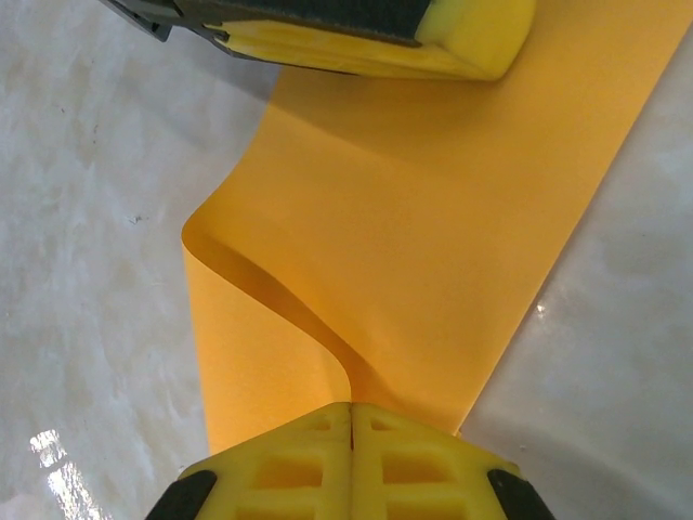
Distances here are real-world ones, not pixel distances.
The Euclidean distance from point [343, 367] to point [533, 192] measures 0.062 m.
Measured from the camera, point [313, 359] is 0.114 m away.
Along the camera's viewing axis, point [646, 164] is 0.083 m out.
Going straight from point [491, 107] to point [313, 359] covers 0.076 m.
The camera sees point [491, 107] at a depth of 0.099 m.
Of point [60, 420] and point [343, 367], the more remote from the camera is point [60, 420].
